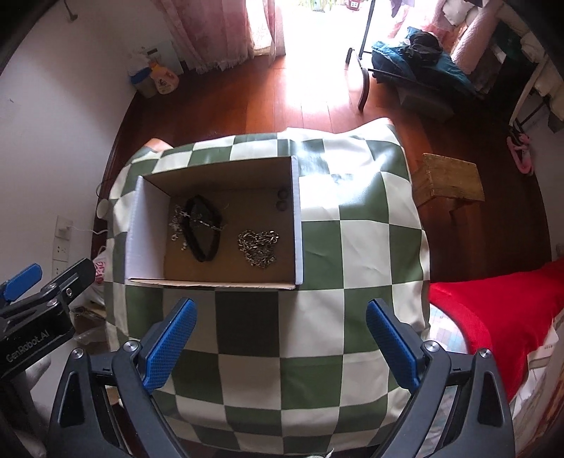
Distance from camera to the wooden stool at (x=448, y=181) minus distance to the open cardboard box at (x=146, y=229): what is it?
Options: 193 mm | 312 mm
312 mm
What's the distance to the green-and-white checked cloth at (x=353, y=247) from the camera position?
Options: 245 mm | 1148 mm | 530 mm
245 mm
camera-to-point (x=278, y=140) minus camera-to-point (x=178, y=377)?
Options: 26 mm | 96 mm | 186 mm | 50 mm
96 mm
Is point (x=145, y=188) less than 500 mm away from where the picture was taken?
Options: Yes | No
Yes
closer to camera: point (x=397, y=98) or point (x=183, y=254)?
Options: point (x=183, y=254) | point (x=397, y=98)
point (x=183, y=254)
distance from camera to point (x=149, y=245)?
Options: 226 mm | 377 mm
226 mm
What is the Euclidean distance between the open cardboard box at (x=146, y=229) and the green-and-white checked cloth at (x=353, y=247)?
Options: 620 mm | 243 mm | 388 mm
243 mm
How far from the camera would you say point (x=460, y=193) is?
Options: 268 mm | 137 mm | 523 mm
523 mm
